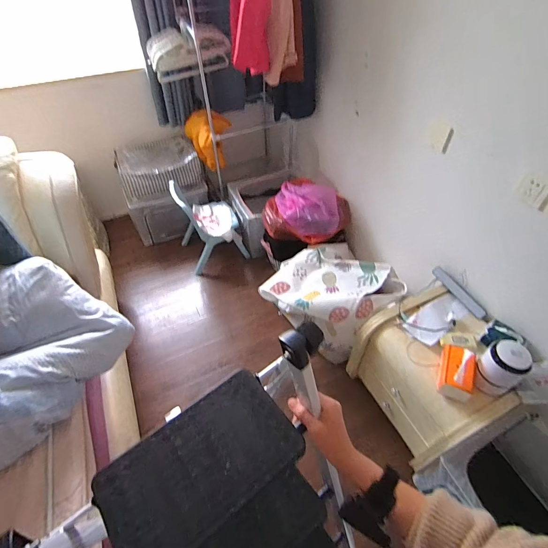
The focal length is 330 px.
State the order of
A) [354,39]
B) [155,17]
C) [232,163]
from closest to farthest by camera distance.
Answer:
[354,39], [155,17], [232,163]

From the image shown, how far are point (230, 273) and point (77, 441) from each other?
1.59m

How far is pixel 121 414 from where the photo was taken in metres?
1.24

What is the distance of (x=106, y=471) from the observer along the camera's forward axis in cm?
47.1

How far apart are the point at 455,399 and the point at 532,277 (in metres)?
0.50

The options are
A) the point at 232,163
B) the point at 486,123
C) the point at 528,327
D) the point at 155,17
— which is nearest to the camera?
the point at 486,123

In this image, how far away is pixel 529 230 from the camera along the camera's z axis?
1066 mm

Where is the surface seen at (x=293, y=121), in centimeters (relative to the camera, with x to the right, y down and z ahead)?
(12.1, -96.9, 207.7)

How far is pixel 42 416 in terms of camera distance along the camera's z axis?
2.909 ft

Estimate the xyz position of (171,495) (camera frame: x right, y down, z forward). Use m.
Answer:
(-0.142, 0.307, 0.452)

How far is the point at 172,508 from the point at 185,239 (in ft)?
6.56

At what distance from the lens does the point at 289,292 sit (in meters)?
1.48

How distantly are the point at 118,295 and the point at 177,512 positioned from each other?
1.89 m

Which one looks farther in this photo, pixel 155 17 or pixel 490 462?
pixel 155 17

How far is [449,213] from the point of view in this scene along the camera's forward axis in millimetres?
1319

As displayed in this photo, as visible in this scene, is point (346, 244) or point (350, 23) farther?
point (346, 244)

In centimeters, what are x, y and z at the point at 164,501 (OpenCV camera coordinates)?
(-15.0, 31.4, 45.0)

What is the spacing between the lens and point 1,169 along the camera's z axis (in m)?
1.25

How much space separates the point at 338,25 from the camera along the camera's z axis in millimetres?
1565

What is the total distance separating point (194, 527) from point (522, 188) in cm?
123.0

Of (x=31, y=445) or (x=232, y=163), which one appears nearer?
(x=31, y=445)

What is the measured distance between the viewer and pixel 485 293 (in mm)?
1296

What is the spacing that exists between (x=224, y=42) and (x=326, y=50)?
605 mm
